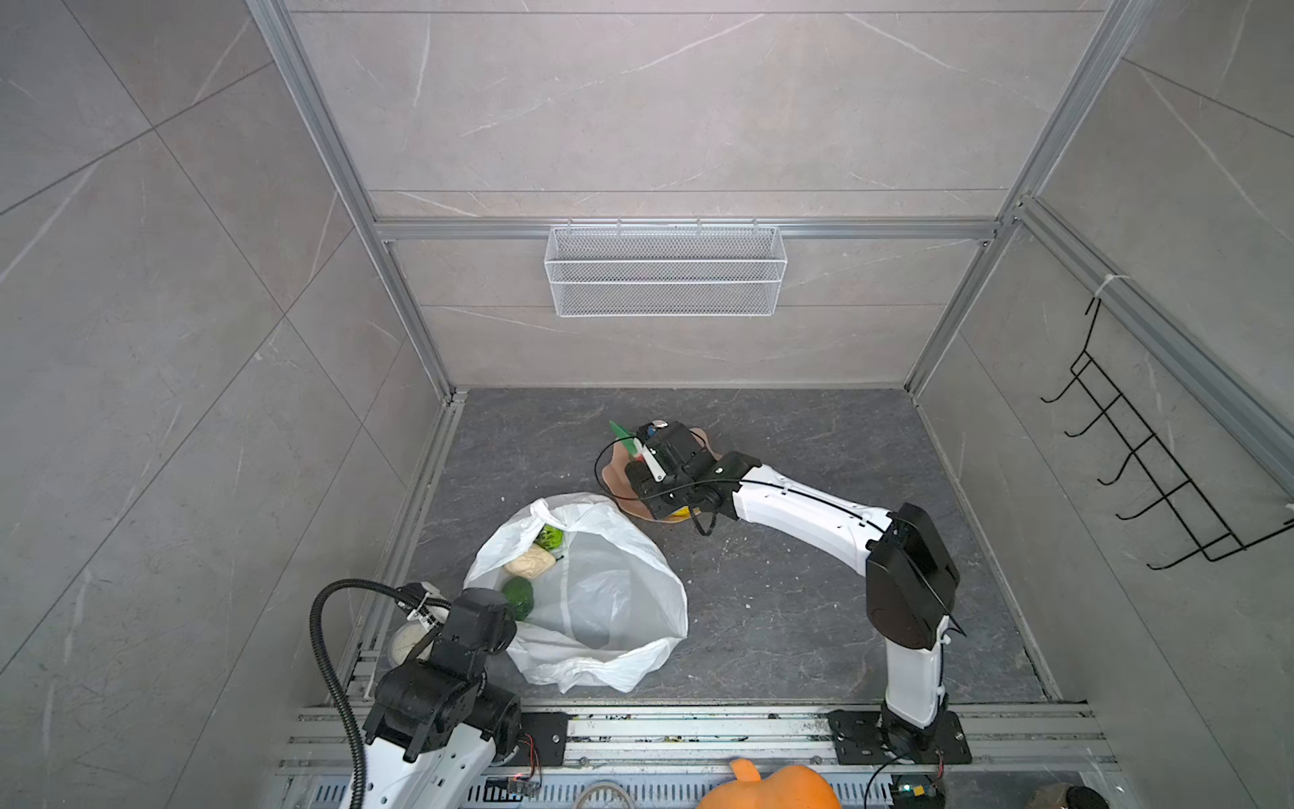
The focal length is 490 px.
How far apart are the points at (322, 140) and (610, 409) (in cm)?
71.5
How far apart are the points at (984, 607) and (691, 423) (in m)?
0.672
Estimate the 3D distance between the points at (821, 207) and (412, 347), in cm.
91.4
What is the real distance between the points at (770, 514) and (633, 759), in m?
0.457
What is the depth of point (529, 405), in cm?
120.1
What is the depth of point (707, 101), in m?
0.777
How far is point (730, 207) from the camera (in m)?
0.917
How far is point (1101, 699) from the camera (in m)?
0.768
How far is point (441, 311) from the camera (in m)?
1.098
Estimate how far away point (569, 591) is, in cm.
89.3
